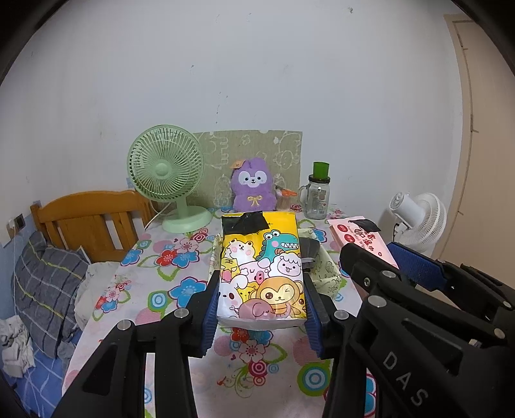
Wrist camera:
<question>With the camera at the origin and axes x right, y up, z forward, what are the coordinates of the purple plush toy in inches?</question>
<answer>(-0.6, 4.7, 24.6)</answer>
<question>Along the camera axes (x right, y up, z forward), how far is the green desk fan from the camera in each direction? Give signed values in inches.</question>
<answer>(-9.2, 5.1, 17.9)</answer>
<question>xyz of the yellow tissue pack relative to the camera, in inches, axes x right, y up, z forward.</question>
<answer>(0.0, -1.0, 4.2)</answer>
